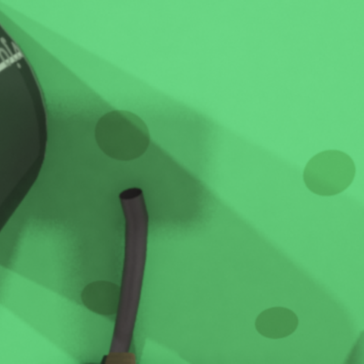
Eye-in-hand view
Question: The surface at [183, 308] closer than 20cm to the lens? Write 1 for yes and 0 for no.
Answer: 1

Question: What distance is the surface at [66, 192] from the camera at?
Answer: 13cm

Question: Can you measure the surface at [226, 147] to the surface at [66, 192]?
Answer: 4cm

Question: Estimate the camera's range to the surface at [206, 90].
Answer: 11cm

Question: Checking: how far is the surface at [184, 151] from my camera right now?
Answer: 12cm

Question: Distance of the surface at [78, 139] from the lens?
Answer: 12cm

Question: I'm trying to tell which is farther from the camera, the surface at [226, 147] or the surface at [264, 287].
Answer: The surface at [264, 287]

